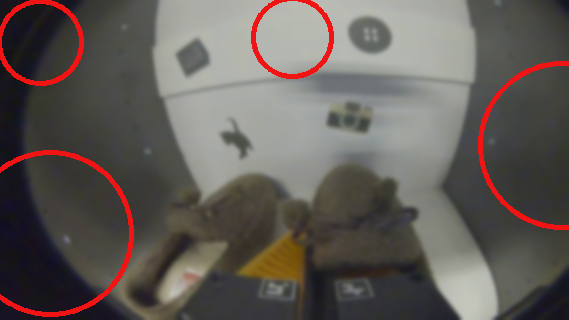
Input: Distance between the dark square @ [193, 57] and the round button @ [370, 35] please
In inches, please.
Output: 7.3
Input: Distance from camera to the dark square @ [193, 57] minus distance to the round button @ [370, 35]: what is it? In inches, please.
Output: 1.5
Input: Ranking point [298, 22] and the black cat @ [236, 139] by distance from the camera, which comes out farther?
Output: black cat @ [236, 139]
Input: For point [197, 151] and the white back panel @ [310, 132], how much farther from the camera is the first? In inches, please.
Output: 1.6
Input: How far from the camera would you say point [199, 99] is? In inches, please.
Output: 8.0
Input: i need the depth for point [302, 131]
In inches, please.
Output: 8.1
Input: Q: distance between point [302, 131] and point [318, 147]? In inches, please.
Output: 1.1
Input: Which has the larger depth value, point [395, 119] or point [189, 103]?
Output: point [189, 103]
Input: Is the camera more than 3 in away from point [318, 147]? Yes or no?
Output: yes
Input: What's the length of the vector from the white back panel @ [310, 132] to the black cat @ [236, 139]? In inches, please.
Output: 3.4
